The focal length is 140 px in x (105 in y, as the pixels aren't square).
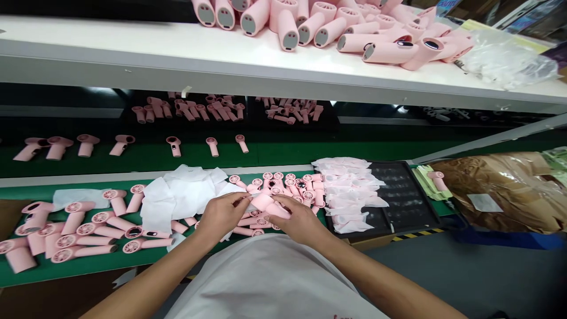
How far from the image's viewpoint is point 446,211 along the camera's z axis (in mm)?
735

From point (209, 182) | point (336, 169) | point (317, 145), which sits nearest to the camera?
point (209, 182)

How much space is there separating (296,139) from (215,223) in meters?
0.619

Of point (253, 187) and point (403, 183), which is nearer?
point (253, 187)

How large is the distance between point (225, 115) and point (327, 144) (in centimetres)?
57.4

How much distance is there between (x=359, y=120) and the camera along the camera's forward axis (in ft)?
3.105

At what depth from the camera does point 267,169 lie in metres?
0.634

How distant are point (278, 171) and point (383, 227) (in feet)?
1.852

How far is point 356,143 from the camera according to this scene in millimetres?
803

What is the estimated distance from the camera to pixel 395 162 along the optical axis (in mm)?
810

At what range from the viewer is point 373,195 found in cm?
64.2

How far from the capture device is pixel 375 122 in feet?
3.127

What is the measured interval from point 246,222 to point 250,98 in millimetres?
842

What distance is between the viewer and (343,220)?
0.546 meters

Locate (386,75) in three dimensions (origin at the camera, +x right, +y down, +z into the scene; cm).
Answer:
(17.8, -18.6, 22.9)

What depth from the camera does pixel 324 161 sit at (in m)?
0.674

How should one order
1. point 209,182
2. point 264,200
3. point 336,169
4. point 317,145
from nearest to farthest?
1. point 264,200
2. point 209,182
3. point 336,169
4. point 317,145

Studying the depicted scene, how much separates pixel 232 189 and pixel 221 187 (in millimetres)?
40

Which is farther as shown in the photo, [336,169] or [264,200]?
[336,169]

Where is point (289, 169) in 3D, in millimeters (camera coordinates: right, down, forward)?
(48, 62, 655)

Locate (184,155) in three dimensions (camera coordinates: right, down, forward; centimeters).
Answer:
(-42.0, -2.6, 61.2)

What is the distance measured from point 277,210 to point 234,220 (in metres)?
0.089

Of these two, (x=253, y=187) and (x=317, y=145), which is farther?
(x=317, y=145)
